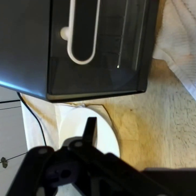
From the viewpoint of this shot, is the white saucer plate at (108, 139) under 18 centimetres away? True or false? False
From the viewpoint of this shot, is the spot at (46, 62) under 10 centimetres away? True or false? False
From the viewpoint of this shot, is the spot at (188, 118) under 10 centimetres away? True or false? False
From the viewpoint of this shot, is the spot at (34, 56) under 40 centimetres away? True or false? True
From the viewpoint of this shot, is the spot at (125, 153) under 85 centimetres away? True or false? True
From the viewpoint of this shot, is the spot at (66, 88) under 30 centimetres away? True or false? True
